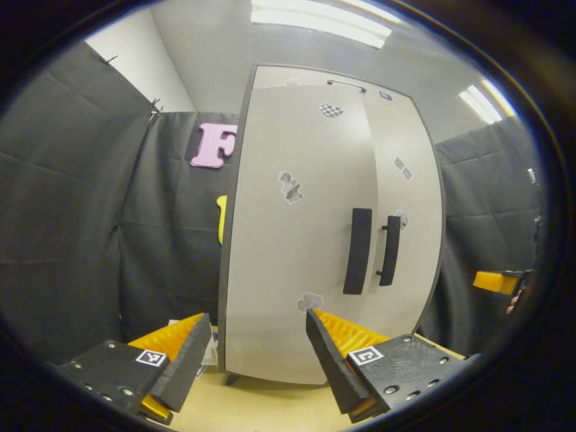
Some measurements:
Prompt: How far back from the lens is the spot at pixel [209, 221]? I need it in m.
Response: 0.932 metres

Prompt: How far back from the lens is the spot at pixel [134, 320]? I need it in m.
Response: 0.634 metres

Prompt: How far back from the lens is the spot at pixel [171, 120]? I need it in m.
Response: 0.947 metres

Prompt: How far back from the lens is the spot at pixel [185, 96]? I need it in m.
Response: 2.051 metres

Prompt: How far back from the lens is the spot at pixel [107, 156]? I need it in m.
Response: 0.557 metres

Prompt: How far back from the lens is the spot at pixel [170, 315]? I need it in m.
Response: 0.745 metres

